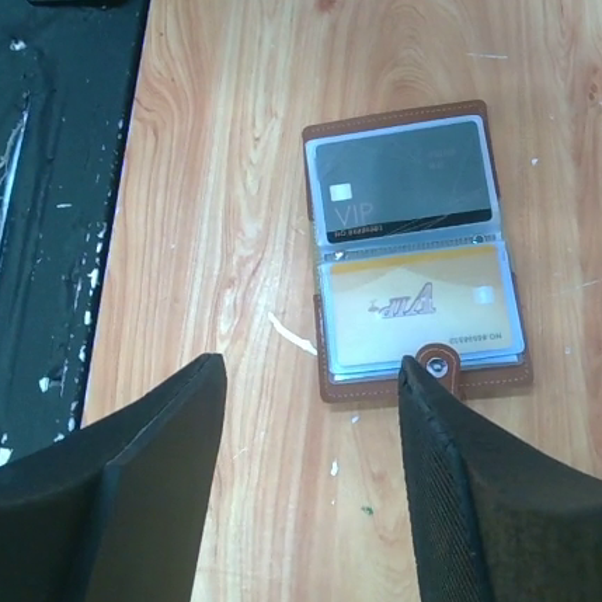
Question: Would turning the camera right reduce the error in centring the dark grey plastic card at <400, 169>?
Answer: yes

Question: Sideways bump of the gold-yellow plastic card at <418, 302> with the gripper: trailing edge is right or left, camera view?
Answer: left

